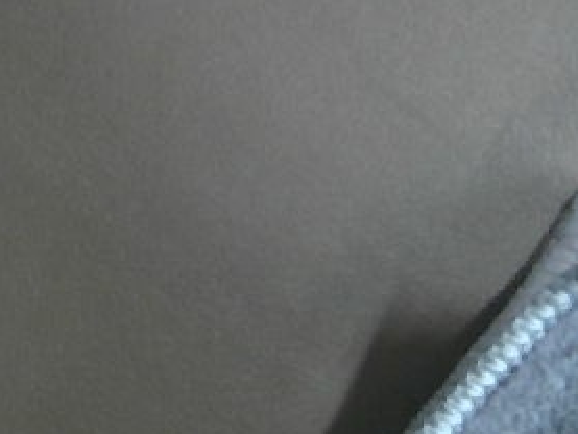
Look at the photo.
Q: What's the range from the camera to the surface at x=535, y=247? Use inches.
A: 6.9 in
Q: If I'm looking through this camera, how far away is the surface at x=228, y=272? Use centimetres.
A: 16.1 cm
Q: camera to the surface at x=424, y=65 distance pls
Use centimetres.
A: 17.1 cm
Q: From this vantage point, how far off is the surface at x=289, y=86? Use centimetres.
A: 16.5 cm
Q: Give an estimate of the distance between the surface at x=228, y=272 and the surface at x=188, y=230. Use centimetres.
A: 1.0 cm
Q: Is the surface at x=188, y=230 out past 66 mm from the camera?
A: Yes
